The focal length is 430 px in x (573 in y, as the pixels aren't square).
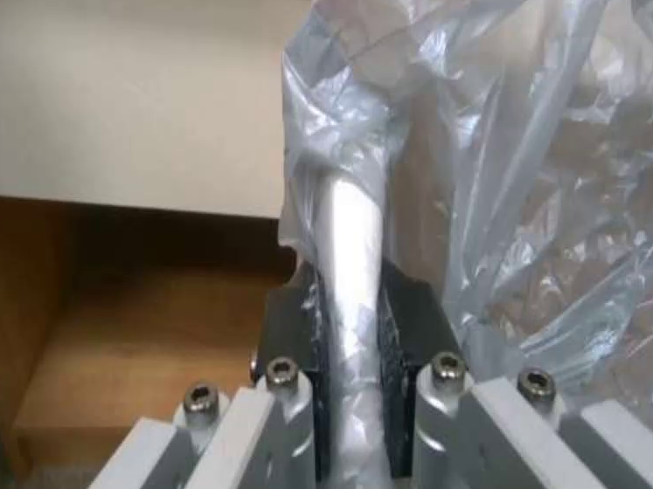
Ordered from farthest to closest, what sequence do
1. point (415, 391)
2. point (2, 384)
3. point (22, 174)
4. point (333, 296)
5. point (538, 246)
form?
point (2, 384), point (22, 174), point (538, 246), point (333, 296), point (415, 391)

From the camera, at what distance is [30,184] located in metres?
0.297

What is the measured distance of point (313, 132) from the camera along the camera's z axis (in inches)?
5.45

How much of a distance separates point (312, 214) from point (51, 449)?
43.4 cm

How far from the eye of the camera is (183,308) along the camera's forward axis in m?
0.539

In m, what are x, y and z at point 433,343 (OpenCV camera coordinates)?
(0.026, 0.018, 0.106)

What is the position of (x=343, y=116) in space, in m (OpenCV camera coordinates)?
(0.005, -0.031, 0.138)

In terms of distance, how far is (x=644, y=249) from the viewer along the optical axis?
170 mm

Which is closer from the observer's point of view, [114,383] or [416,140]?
[416,140]

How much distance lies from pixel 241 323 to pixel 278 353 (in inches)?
17.78

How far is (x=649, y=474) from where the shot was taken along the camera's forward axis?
0.230 feet

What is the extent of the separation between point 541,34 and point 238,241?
537mm

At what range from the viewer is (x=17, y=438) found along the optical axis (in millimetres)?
410

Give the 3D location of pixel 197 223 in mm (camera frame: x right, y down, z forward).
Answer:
(-198, -24, 645)

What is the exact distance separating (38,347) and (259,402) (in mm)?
479

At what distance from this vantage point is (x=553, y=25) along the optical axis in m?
0.142

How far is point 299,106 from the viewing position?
140 mm

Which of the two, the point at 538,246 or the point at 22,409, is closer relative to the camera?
the point at 538,246

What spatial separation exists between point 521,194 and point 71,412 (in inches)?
17.93

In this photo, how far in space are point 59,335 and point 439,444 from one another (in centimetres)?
51.0

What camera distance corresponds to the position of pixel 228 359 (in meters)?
0.507

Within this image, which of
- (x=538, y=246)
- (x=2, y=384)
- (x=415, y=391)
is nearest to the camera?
(x=415, y=391)

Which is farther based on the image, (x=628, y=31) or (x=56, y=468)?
(x=56, y=468)
